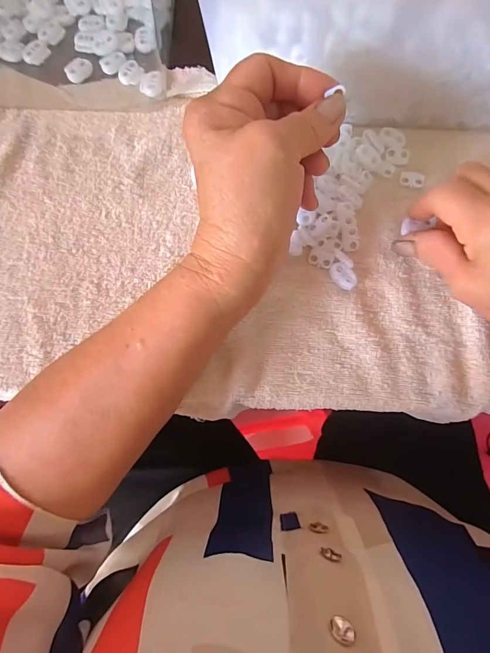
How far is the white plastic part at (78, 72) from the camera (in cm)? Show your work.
Endpoints: (68, 79), (90, 61)
Actual size ≈ 2.4 cm
Apparent size = √((90 - 68)² + (79 - 61)²) = 28 px
Focal length ≈ 370 px
Depth = focal length × actual size / apparent size = 370 × 2.4 / 28 = 31.7 cm
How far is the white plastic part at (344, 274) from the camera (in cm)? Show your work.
Endpoints: (343, 262), (343, 289)
Actual size ≈ 2.0 cm
Apparent size = 289 - 262 = 27 px
Depth = focal length × actual size / apparent size = 370 × 2.0 / 27 = 27.4 cm
